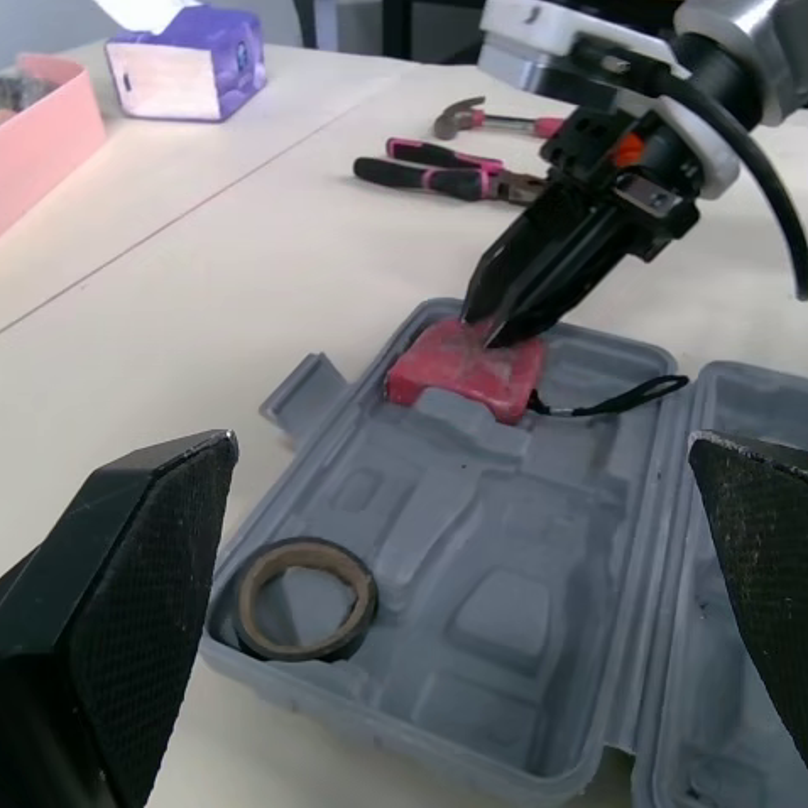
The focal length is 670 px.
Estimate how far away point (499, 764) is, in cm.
16.5
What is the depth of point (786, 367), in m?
0.317
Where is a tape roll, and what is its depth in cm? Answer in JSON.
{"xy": [296, 553], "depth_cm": 21.7}
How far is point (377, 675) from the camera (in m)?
0.193
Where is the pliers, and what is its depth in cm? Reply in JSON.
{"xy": [470, 178], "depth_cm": 45.5}
